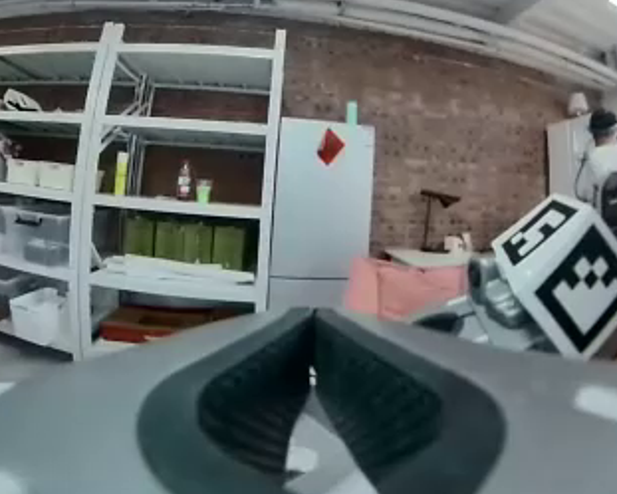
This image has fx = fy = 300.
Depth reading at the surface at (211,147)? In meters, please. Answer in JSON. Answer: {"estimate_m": 1.95}
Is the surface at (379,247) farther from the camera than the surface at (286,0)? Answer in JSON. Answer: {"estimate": true}
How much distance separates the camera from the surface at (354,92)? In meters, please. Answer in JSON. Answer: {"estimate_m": 2.07}
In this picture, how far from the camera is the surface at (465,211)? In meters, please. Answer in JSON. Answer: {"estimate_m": 2.35}
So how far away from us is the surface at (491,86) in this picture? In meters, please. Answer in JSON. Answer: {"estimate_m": 2.21}
